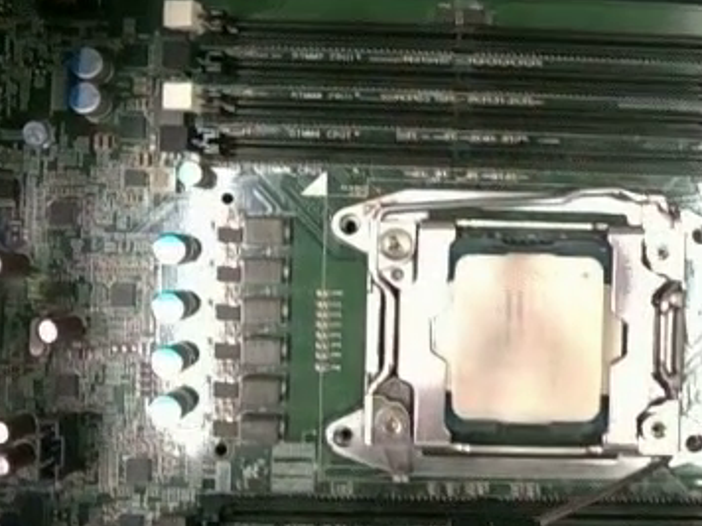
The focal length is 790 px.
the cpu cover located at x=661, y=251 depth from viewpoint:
197 mm.
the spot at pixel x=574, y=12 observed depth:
201 mm.
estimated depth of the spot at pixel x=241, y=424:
204 mm.
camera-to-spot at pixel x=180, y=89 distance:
191 mm.
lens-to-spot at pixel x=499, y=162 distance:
203 mm.
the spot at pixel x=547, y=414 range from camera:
197 mm.
